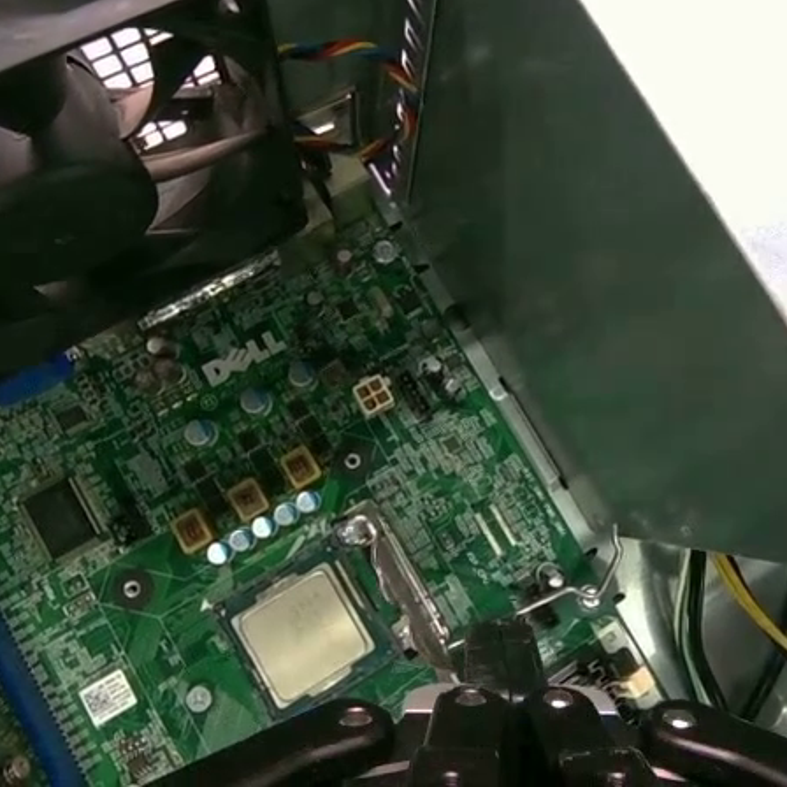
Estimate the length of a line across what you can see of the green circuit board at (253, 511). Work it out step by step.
Physical size ≈ 15.9 cm
Opposite edges: (22, 649), (476, 379)
Size in pixels = sqrt((476 - 22)^2 + (649 - 379)^2) = 528 px
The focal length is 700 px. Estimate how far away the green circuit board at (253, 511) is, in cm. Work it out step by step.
Distance from the camera = focal length * physical size / size in pixels = 700 * 15.9 / 528 = 21.1 cm
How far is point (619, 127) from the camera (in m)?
0.11
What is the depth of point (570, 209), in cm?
13.6
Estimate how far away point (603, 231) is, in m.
0.13
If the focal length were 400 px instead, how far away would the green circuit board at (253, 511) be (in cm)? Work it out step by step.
Distance from the camera = focal length * physical size / size in pixels = 400 * 15.9 / 528 = 12.0 cm
